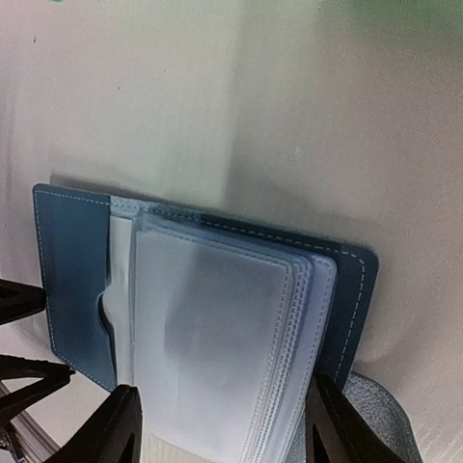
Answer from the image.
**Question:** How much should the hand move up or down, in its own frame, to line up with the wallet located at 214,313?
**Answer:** Up: 19 mm

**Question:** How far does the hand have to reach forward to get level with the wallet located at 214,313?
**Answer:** 22 mm

